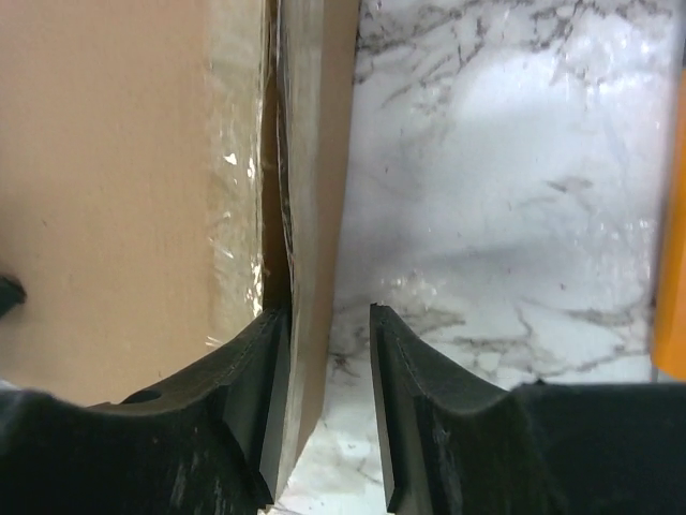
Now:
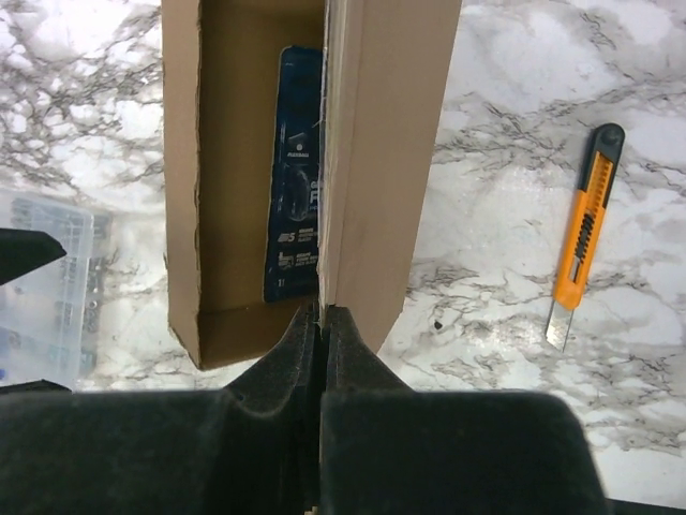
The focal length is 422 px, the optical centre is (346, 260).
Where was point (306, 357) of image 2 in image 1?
on the gripper
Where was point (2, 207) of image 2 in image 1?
out of view
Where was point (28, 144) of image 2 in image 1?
out of view
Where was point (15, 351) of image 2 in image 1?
out of view
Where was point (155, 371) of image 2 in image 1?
hidden
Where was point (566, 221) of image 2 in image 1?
[662, 164]
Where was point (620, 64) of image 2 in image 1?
out of view
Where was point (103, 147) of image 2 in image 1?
out of view
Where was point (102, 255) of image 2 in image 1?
out of view
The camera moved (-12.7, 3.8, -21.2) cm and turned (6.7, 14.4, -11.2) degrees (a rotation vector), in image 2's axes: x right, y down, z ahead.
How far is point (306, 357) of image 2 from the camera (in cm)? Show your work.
In image 1: it moves with the camera, so can't triangulate
Depth ≈ 9.8 cm
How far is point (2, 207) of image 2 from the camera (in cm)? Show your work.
In image 1: out of view, so can't triangulate
Depth ≈ 46.6 cm
